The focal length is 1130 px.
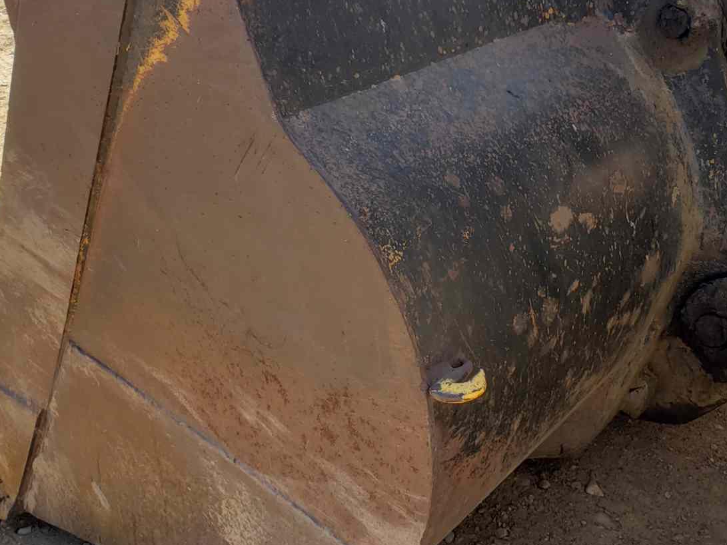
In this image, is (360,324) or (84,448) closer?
(360,324)

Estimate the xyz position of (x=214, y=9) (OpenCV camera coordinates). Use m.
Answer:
(-0.20, -0.35, 1.52)

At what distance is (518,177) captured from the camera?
168 cm

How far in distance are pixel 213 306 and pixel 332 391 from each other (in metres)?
0.24

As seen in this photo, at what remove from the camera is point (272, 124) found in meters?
1.51

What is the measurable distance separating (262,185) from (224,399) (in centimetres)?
41

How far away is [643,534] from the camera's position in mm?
2323

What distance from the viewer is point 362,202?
1.49m

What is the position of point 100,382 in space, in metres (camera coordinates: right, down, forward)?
(-0.45, 0.19, 1.99)

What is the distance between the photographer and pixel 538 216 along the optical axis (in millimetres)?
1696

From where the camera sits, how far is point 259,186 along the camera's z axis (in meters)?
1.56

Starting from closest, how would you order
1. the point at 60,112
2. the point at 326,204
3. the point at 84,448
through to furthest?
the point at 326,204 < the point at 60,112 < the point at 84,448

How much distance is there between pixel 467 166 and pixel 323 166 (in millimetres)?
245

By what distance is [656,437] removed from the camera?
260 centimetres

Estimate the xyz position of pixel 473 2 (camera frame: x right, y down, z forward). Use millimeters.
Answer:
(175, -433, 1775)

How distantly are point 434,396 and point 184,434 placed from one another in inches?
21.7

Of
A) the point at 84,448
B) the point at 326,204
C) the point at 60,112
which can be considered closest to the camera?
the point at 326,204

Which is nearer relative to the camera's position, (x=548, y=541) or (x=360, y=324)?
(x=360, y=324)

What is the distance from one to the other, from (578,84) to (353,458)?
71 cm

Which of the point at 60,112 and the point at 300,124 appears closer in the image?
the point at 300,124

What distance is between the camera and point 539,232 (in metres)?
1.69

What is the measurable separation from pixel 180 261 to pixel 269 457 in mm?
337

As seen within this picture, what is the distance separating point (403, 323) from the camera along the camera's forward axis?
1.50 meters
